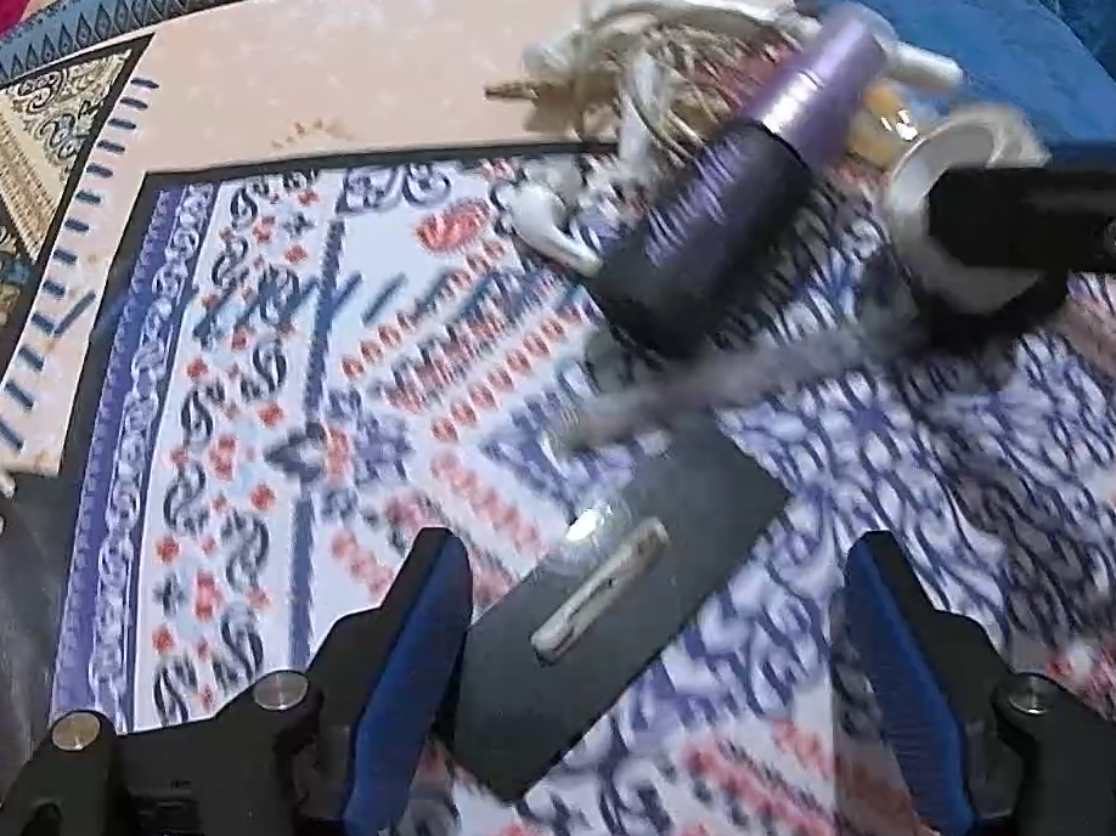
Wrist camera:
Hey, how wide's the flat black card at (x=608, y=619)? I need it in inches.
1.0 inches.
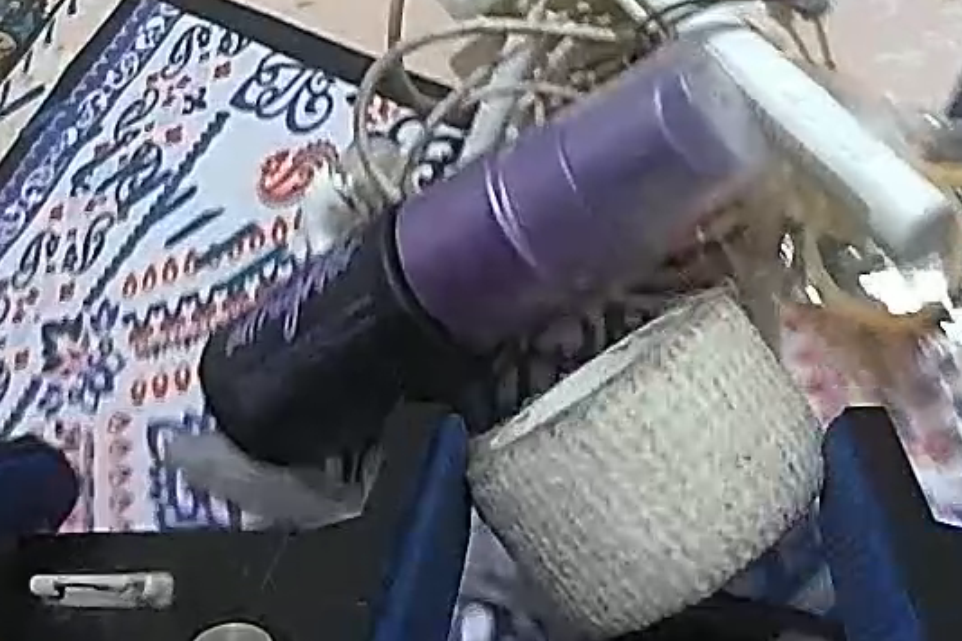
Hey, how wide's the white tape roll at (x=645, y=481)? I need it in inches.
1.4 inches.
